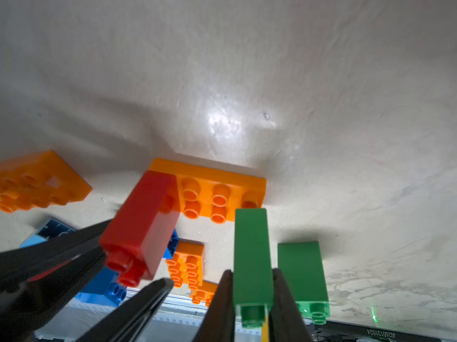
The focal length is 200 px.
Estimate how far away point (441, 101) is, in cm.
7.9
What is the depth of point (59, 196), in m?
0.119
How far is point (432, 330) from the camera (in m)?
0.268
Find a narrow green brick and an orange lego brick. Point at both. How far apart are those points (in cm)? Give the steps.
Narrow green brick: at (253, 284), depth ≈ 7.3 cm
Orange lego brick: at (214, 191), depth ≈ 10.5 cm
Offset across the image ≈ 3.6 cm
Depth offset = 10.5 - 7.3 = 3.2 cm
Distance = √(offset across the image² + depth offset²) = √(3.6² + 3.2²) = 4.8 cm
